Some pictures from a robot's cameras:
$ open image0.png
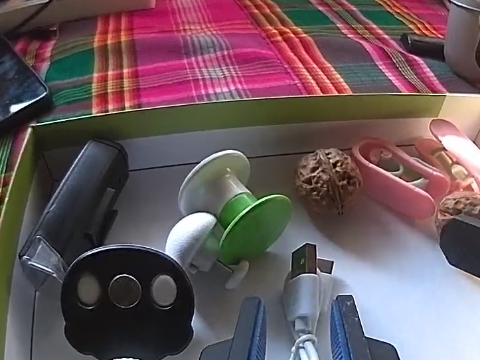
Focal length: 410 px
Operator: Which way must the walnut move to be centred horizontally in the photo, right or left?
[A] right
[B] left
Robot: [B] left
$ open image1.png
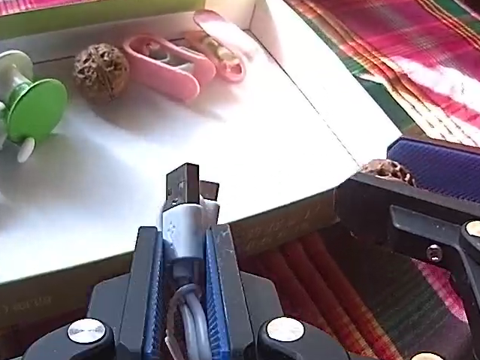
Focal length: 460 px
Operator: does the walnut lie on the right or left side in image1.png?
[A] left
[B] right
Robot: [A] left
